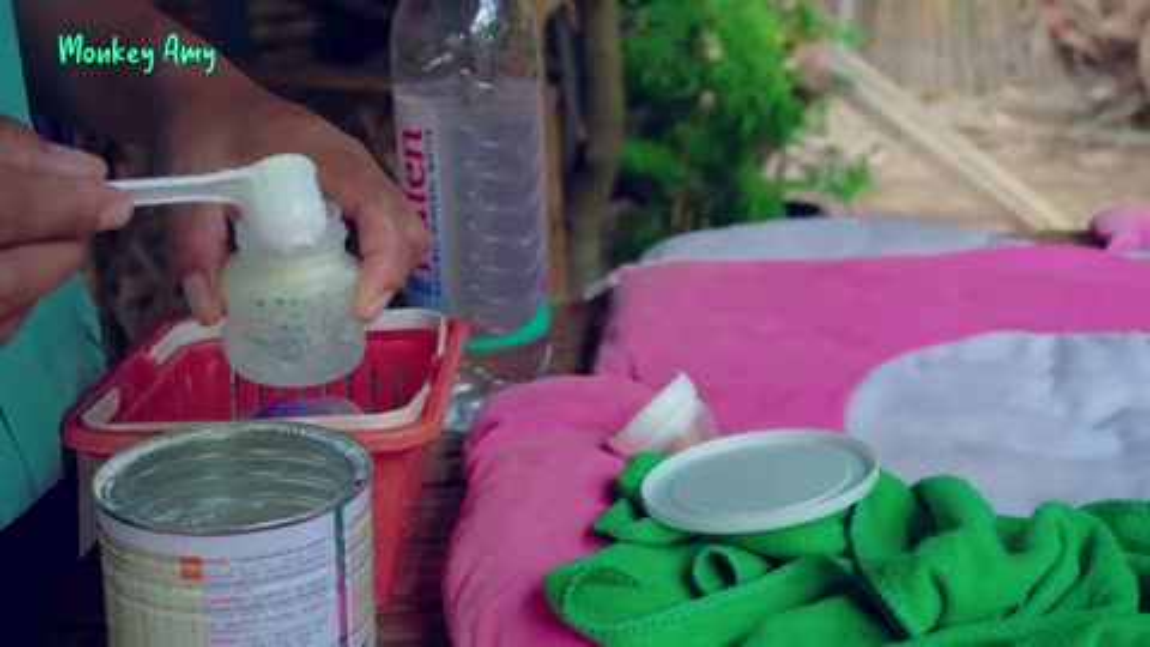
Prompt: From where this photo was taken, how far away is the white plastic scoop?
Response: 101.8 centimeters

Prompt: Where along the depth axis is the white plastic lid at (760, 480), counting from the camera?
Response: 106.5 centimeters

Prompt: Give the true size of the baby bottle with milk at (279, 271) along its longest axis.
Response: 9.4 centimeters

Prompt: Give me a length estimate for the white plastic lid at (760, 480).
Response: 9.9 centimeters

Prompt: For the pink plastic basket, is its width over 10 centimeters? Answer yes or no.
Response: yes

